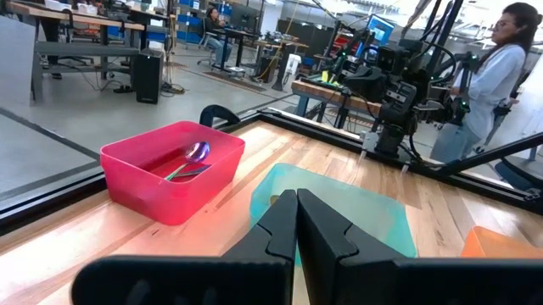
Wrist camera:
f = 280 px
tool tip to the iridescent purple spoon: 38.1 centimetres
